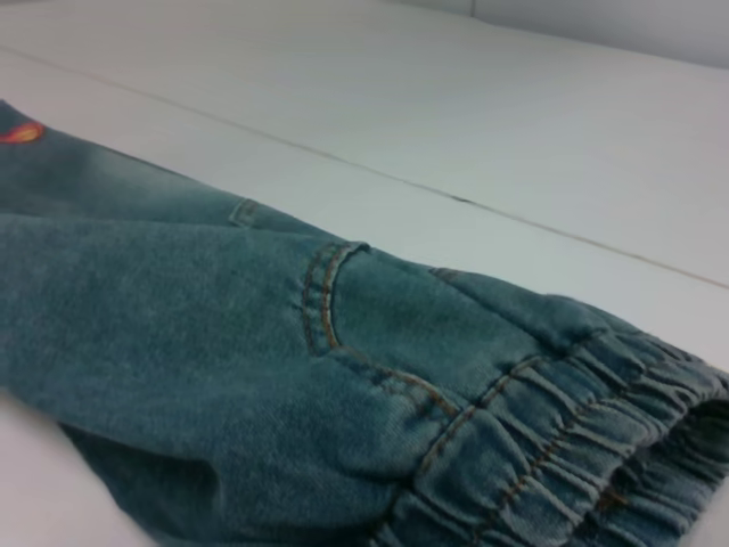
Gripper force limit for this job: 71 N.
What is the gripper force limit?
71 N
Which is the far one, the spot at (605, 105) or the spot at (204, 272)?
the spot at (605, 105)
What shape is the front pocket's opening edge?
Curved
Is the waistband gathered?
Yes, it is gathered.
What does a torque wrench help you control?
It helps you control how tightly a bolt or nut is turned.
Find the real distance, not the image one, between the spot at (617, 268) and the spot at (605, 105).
32.1 centimetres
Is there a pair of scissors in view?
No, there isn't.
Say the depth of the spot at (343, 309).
28.6 centimetres
